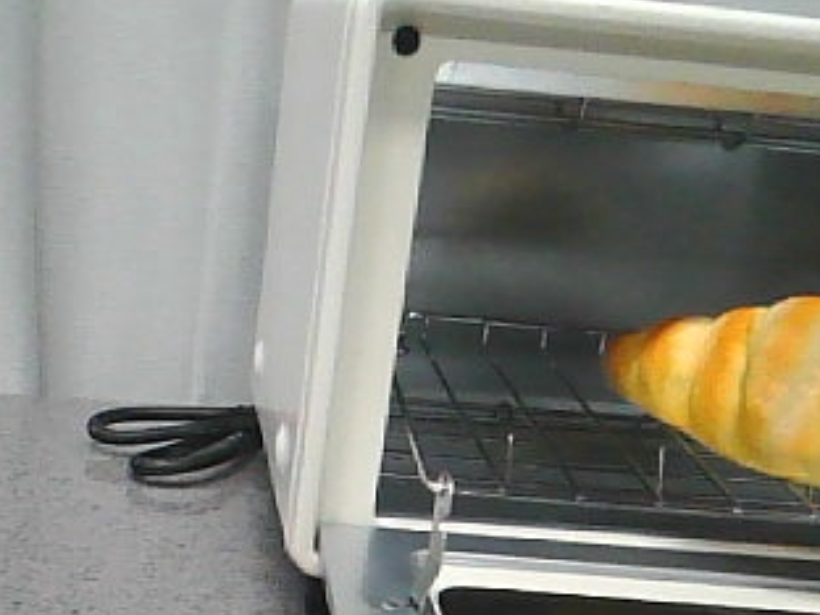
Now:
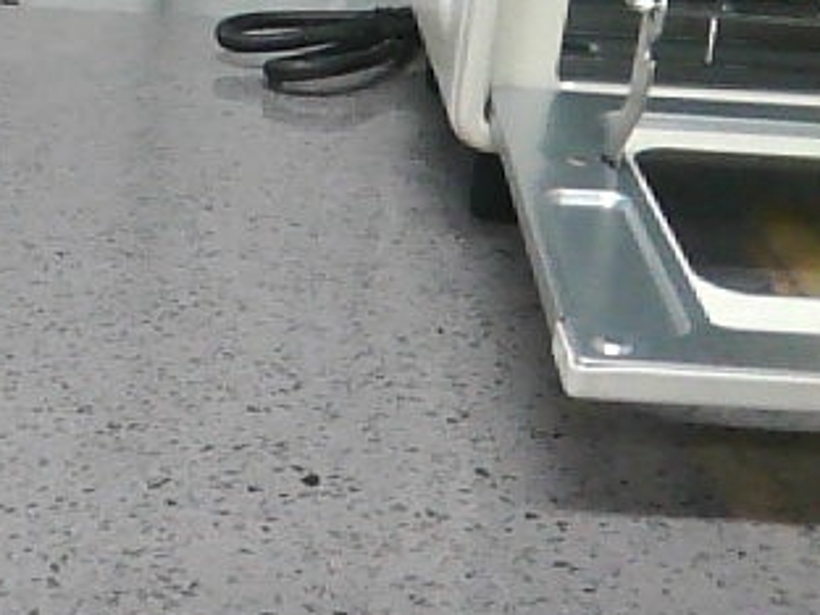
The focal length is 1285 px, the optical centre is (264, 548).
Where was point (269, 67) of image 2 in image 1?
[133, 461]
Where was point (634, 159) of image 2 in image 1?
[437, 598]
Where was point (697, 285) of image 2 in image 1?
out of view
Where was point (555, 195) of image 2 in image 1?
out of view
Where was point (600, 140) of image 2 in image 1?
[409, 581]
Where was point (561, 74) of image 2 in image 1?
[377, 511]
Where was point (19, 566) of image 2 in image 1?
out of view
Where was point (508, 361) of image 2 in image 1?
out of view
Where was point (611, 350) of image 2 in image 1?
out of view
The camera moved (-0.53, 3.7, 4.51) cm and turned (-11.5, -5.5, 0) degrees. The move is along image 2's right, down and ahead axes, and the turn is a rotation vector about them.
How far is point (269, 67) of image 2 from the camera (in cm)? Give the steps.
Match in image 1: (133, 461)
Lens distortion: small
With the camera's turn undone = (133, 461) rotated by (11.5, 5.5, 0) degrees = (255, 196)
Disparity in y = 196 - 67 = 129 px
Pixels from centre = 196 - 548 = -352 px
Depth = (focal length * move down - pixels from centre * move ahead) / disparity = (1285 * 3.7 - (-352) * 4.51) / 129 = (4754.5 - (-1587.52)) / 129 = 6342.02 / 129 = 49.2 cm
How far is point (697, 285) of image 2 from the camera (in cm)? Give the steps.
Match in image 1: out of view, so can't triangulate
Depth by eye: about 26.8 cm
